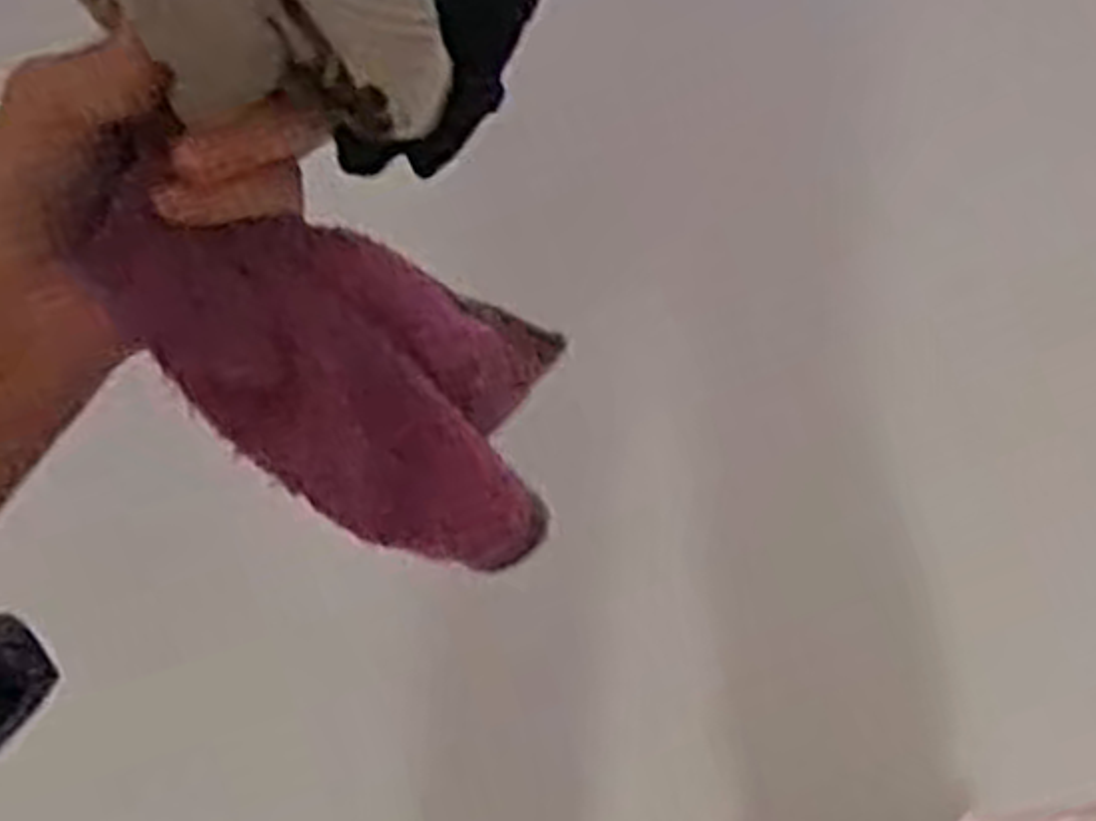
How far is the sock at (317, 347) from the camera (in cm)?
46.1
